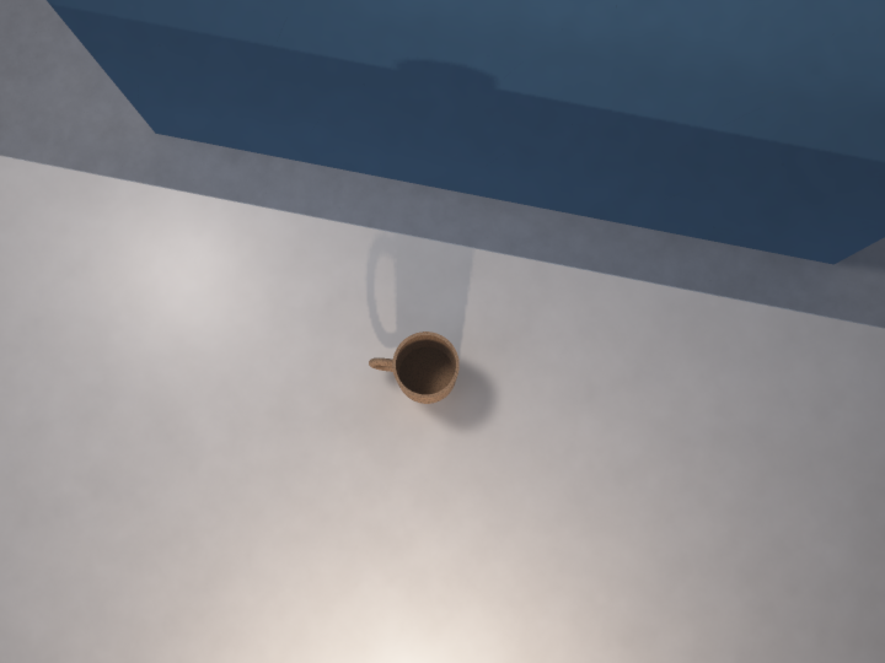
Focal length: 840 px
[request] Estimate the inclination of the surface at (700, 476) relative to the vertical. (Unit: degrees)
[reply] 90
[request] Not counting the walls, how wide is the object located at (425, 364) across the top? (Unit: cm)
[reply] 8
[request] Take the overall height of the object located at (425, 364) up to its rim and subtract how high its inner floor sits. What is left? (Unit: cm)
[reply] 9
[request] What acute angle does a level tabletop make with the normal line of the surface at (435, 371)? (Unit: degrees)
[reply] 90
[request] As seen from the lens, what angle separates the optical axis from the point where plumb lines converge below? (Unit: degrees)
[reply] 10
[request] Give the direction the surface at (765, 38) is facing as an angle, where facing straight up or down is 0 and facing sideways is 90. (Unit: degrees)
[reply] 90
